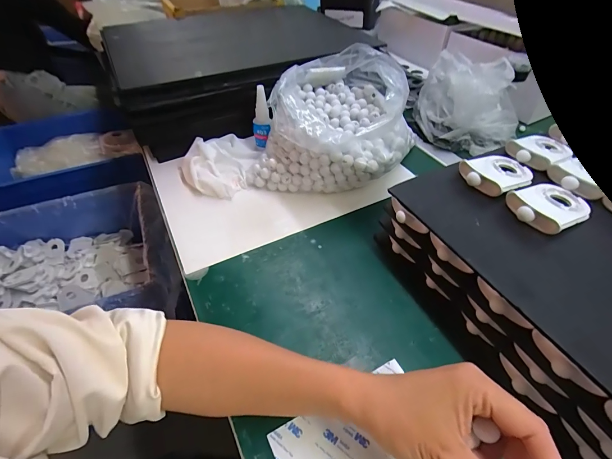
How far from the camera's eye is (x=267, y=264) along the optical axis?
1.307ft

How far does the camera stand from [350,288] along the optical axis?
1.228 feet

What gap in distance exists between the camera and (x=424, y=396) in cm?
20.7

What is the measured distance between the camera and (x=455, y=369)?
0.213 metres

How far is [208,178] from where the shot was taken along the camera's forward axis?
46.7 cm

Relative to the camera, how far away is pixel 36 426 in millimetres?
197

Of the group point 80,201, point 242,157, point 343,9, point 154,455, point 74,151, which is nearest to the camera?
point 154,455

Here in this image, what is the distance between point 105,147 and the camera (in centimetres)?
123.1

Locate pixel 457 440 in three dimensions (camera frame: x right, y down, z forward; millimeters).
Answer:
(92, 128, 192)

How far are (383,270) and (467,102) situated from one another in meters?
0.338

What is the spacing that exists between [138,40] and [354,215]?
22.83 inches

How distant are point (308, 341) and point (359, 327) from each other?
0.057m

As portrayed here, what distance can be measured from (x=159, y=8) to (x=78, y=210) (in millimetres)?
621

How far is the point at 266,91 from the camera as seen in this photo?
54.4 cm

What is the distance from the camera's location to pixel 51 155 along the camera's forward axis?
114.3 centimetres

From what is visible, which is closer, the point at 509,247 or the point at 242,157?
the point at 509,247

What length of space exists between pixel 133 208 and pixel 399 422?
91.8 centimetres

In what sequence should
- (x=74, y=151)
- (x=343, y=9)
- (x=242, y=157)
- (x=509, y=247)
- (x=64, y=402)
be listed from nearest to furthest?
(x=64, y=402), (x=509, y=247), (x=242, y=157), (x=343, y=9), (x=74, y=151)

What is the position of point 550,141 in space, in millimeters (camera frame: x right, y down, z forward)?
(335, -121, 434)

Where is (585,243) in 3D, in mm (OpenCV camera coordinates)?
(273, 14, 310)

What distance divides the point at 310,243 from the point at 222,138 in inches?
11.03

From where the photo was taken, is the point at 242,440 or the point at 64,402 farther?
the point at 242,440

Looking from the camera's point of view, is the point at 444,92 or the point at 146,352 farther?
the point at 444,92
